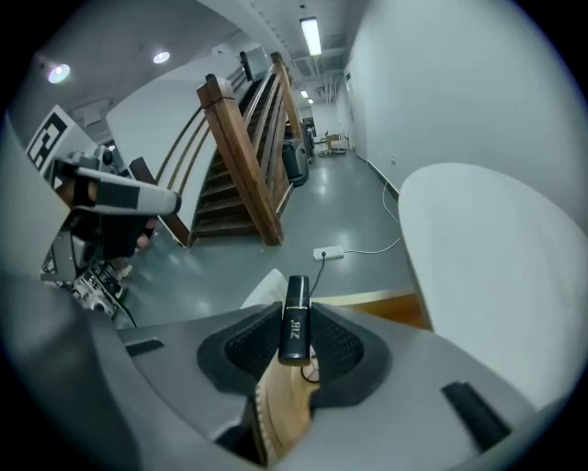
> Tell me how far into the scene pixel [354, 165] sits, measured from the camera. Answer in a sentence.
Its depth is about 99.9 inches.
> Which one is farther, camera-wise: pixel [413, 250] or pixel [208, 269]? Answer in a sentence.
I think pixel [208, 269].
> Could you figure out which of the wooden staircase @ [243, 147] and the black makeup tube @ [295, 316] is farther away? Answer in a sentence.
The wooden staircase is more distant.
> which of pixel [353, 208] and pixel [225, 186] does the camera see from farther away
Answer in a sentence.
My answer is pixel [225, 186].
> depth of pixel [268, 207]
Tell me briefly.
About 41.7 inches.
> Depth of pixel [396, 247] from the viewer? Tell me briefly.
Somewhere near 36.4 inches.
